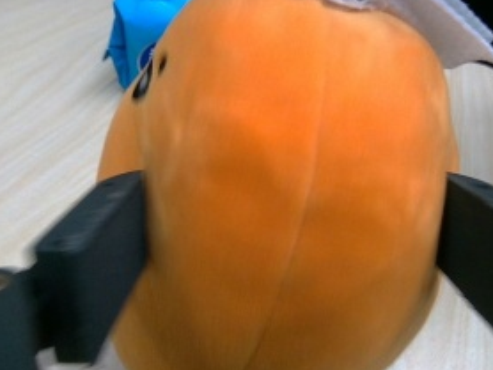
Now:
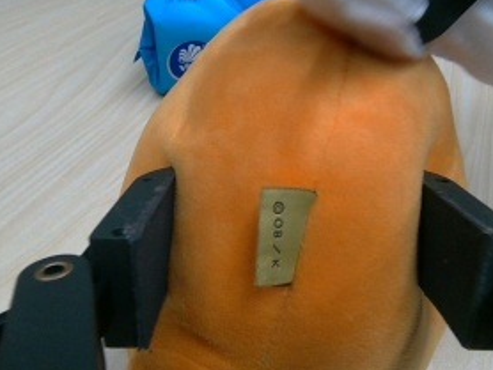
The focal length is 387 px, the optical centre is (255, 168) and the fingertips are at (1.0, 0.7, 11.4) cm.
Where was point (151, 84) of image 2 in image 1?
[121, 84]
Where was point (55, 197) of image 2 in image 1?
[12, 198]
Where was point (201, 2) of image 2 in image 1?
[173, 1]
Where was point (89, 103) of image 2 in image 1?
[54, 102]
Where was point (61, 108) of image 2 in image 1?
[23, 107]
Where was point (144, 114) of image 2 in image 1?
[113, 114]
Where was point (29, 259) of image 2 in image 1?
out of view
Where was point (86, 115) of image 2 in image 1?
[50, 115]
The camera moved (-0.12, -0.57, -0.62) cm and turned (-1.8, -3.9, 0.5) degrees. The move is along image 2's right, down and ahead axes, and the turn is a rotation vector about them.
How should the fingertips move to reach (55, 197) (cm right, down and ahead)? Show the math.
In image 1: (12, 198)
Lens distortion: small
Without the rotation = (12, 198) rotated by (1.8, 3.9, -0.5) degrees = (48, 187)
Parallax in y = 187 - 197 = -10 px
Pixels from centre = 187 - 168 = 19 px
Depth = (focal length × move down - pixels from centre × move ahead) / parallax = (387 × (-0.57) - 19 × (-0.62)) / (-10) = (-220.59 - (-11.78)) / (-10) = -208.81 / (-10) = 20.9 cm
Right of the camera = (x - centre x) × depth / focal length = (55 - 255) × 20.9 / 387 = -10.8 cm
Down from the camera = (y - centre y) × depth / focal length = (197 - 168) × 20.9 / 387 = 1.6 cm
Offset = (right, down, depth) - fingertips = (-10.8, 1.6, 20.9) - (1.0, 0.7, 11.4) = (-11.8, 0.9, 9.5) cm
If I closed now, would that point be between the fingertips? no
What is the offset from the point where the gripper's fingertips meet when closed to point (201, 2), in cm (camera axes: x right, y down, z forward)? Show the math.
In image 1: (173, 1)
Lens distortion: small
Without the rotation = (173, 1) rotated by (1.8, 3.9, -0.5) degrees = (198, -11)
Parallax in y = -11 - 2 = -13 px
Pixels from centre = -11 - 168 = -179 px
Depth = (focal length × move down - pixels from centre × move ahead) / parallax = (387 × (-0.57) - (-179) × (-0.62)) / (-13) = (-220.59 - 110.98) / (-13) = -331.57 / (-13) = 25.5 cm
Right of the camera = (x - centre x) × depth / focal length = (201 - 255) × 25.5 / 387 = -3.6 cm
Down from the camera = (y - centre y) × depth / focal length = (2 - 168) × 25.5 / 387 = -10.9 cm
Offset = (right, down, depth) - fingertips = (-3.6, -10.9, 25.5) - (1.0, 0.7, 11.4) = (-4.6, -11.6, 14.1) cm
If I closed now, would that point be between the fingertips? no
